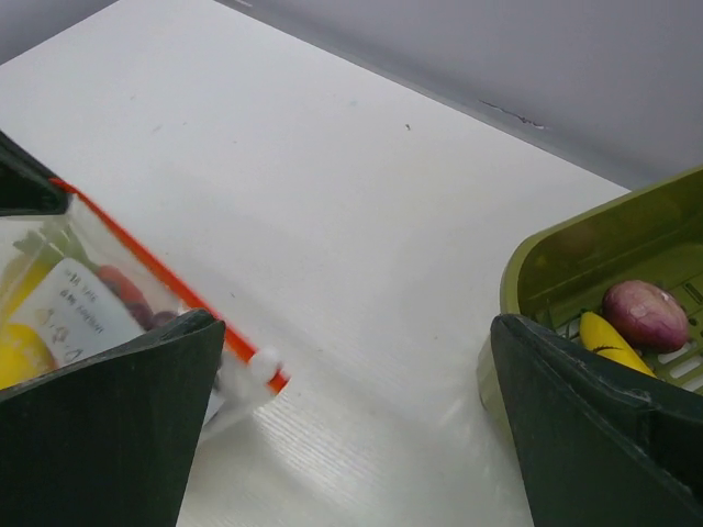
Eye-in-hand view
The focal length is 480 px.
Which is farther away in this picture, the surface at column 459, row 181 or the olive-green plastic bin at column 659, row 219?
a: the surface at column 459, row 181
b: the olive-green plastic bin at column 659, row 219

a

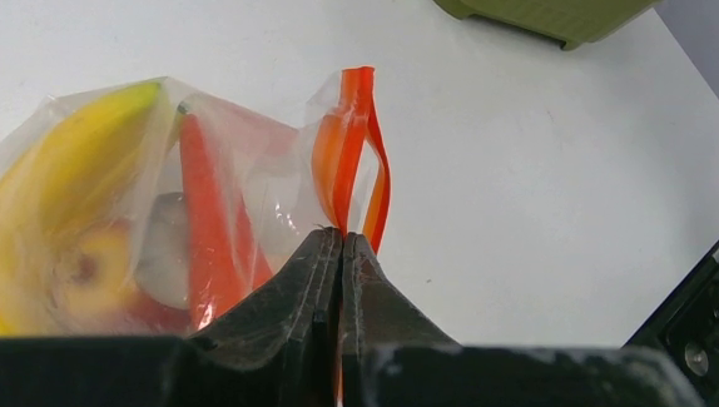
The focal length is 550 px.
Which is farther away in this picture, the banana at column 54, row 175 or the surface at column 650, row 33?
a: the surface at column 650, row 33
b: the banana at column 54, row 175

a

